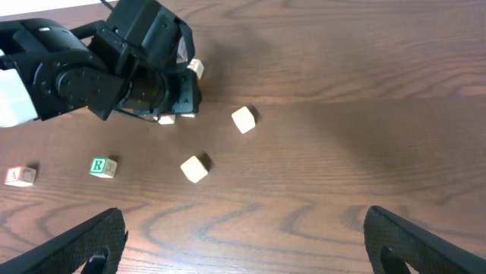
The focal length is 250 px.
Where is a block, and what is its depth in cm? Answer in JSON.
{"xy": [103, 164], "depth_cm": 43.8}
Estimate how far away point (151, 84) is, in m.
0.295
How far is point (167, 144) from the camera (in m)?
0.467
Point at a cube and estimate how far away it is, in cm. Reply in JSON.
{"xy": [194, 170], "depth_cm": 40.7}
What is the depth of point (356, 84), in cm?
44.8
